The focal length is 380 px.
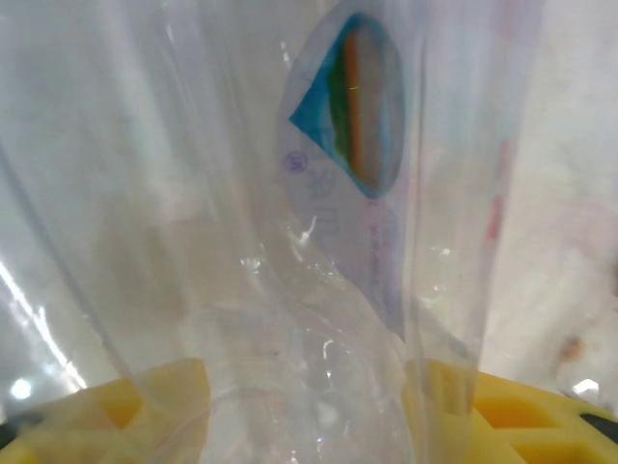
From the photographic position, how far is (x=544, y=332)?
7.41 inches

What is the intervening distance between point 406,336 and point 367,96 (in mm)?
86

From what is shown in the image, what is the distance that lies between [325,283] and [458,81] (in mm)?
74

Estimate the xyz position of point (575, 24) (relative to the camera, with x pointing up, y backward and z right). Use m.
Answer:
(0.072, -0.129, 0.093)

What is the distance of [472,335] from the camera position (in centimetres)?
16.1

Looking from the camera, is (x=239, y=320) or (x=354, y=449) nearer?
(x=239, y=320)

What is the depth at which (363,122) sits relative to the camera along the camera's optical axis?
0.10 meters

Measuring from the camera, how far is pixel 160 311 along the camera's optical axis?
9.9 cm

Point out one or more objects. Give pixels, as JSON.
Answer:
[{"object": "clear bottle", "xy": [290, 242]}]

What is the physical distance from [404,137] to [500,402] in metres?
0.07

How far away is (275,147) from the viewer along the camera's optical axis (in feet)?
0.32

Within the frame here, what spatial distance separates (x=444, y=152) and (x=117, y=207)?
0.10 metres

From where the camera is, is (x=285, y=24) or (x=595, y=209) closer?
(x=285, y=24)

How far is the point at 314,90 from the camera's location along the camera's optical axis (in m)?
0.10

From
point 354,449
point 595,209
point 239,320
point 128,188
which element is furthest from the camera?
point 595,209

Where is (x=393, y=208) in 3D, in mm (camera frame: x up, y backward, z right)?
(8, -120, 28)

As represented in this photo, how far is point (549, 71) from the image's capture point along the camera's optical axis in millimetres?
131

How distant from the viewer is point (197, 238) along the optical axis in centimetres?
9.7
